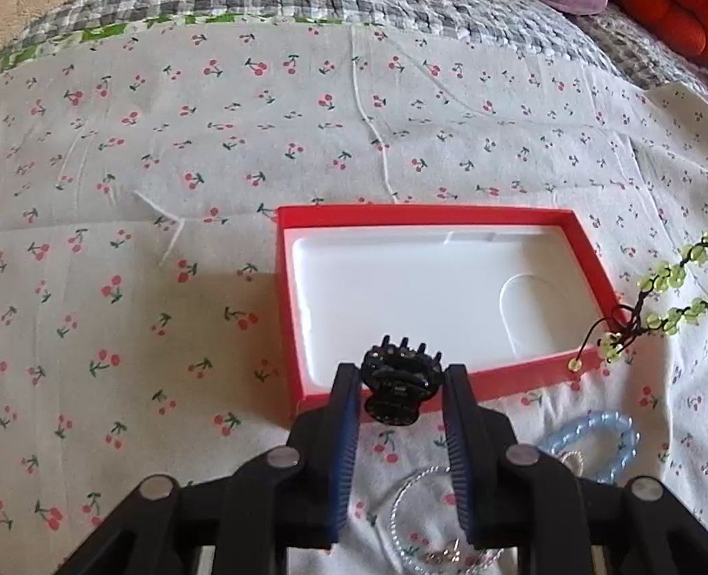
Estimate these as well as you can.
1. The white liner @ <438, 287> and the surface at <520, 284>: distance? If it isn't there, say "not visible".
0.051 meters
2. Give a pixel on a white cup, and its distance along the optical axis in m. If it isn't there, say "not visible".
not visible
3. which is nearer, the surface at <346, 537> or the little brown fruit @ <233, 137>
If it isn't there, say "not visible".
not visible
